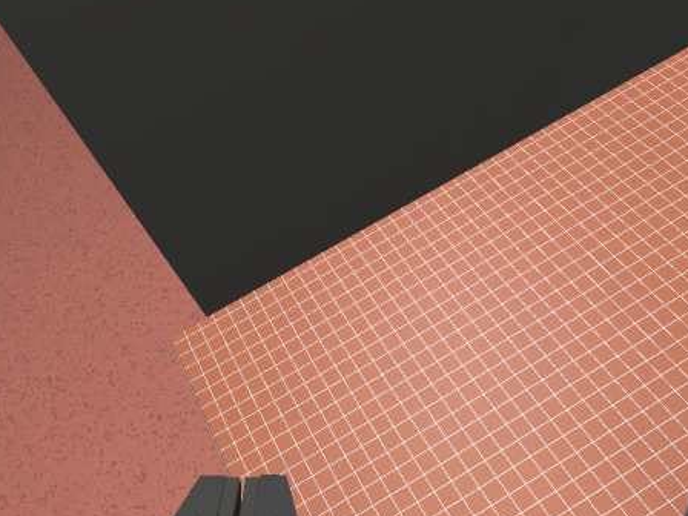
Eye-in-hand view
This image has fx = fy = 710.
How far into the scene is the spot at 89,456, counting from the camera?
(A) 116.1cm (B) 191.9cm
A

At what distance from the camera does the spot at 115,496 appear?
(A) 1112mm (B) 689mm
A

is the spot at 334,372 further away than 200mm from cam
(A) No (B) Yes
B

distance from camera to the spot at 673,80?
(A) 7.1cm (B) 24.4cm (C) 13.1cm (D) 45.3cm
D

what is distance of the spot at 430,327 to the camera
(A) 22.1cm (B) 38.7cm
B

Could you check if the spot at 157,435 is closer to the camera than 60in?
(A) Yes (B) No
A

